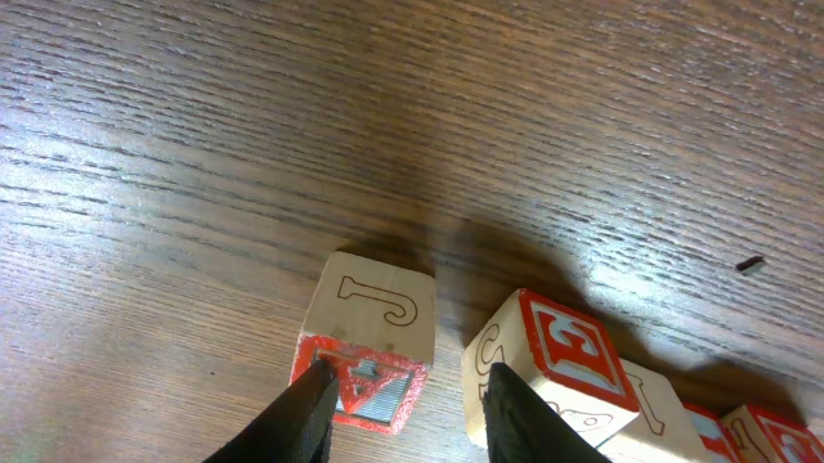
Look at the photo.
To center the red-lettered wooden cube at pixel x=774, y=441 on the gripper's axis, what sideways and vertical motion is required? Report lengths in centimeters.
right: 10.9 centimeters; down: 3.7 centimeters

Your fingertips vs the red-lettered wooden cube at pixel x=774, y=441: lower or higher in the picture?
higher

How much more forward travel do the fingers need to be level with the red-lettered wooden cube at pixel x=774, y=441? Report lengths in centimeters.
1.5 centimeters

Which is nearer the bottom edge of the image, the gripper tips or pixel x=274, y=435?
pixel x=274, y=435

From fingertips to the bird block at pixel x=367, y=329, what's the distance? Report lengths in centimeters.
1.5 centimeters

